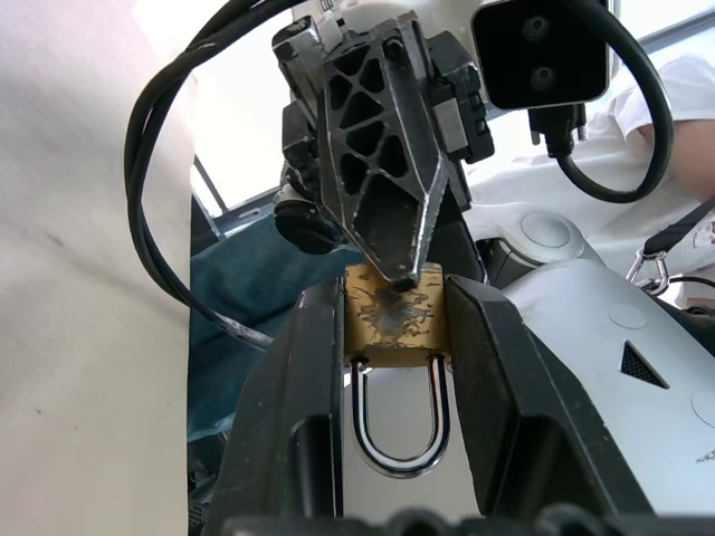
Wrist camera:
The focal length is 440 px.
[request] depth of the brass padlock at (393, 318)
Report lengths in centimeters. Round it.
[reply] 9 cm from the camera.
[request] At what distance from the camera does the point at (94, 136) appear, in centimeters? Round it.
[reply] The camera is 28 cm from the point at (94, 136).
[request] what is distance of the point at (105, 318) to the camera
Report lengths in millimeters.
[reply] Estimated at 220 mm.
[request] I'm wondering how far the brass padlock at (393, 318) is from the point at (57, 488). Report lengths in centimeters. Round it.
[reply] 15 cm
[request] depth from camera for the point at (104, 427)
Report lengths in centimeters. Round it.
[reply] 19 cm or so.
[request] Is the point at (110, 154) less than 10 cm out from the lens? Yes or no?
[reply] No.
